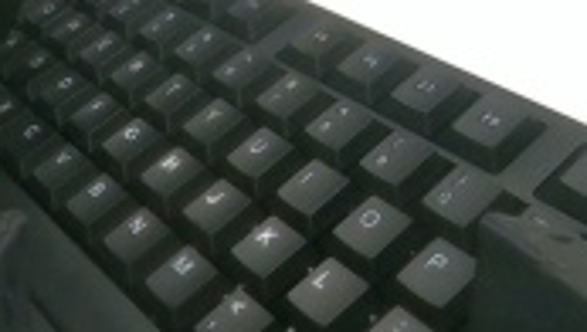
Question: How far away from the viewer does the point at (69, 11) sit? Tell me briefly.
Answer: Estimated at 25.4cm.

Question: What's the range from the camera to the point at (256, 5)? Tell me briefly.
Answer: Its depth is about 23.3cm.

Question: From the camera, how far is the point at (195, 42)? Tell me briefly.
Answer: It's about 22.6cm away.

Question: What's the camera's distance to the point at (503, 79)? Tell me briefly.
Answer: Looks like 22.8cm.

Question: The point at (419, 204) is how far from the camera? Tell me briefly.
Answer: Roughly 17.5cm.

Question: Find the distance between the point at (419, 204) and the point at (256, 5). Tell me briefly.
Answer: That's roughly 9.2cm.

